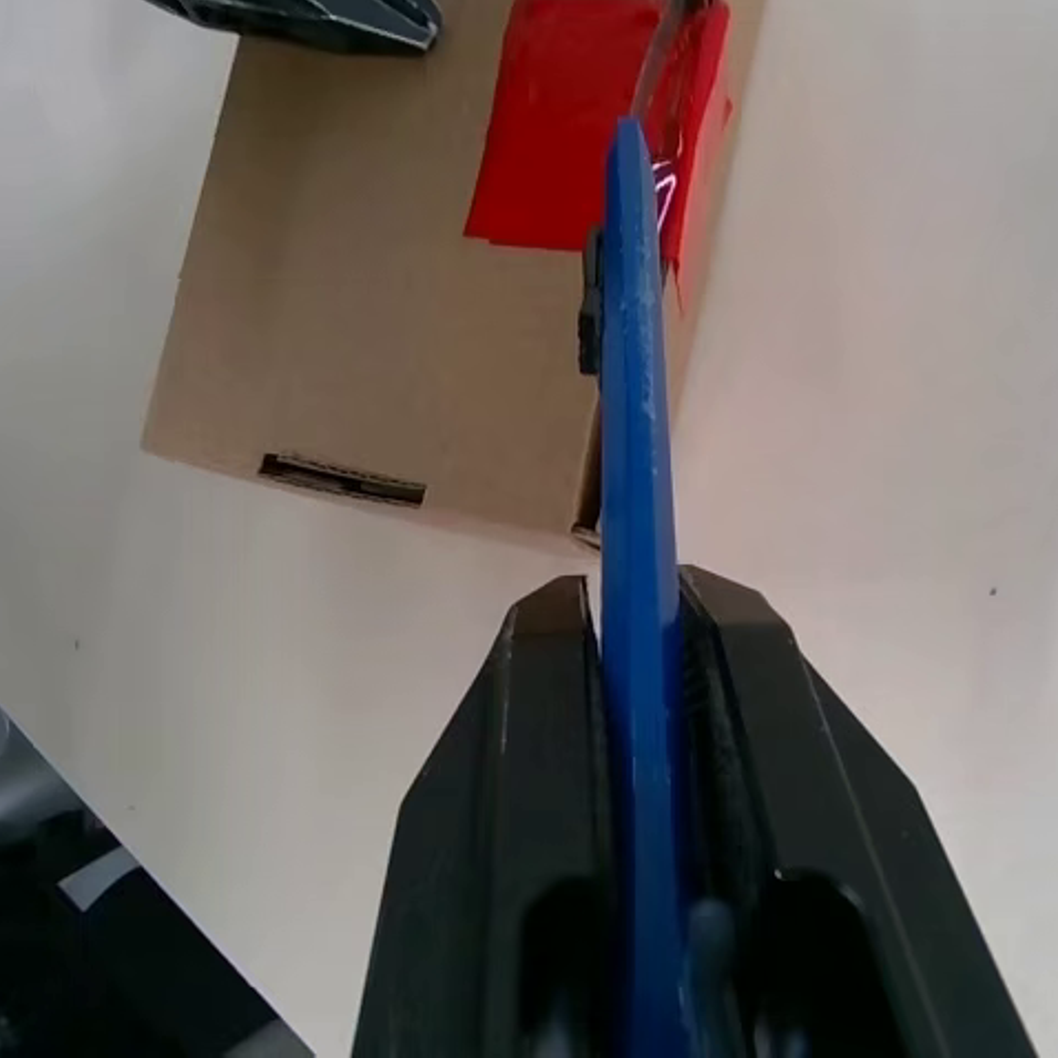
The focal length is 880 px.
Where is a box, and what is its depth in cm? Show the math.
Pixel: (366, 355)
Opposite edges: (367, 504), (424, 58)
Apparent size = √((424 − 367)² + (504 − 58)²) = 450 px
Real size ≈ 8.0 cm
Distance from the camera = focal length × real size ÷ apparent size = 880 × 8.0 ÷ 450 = 15.6 cm
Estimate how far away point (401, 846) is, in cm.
6.1
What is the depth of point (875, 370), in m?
0.196
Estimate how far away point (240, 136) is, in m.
0.162
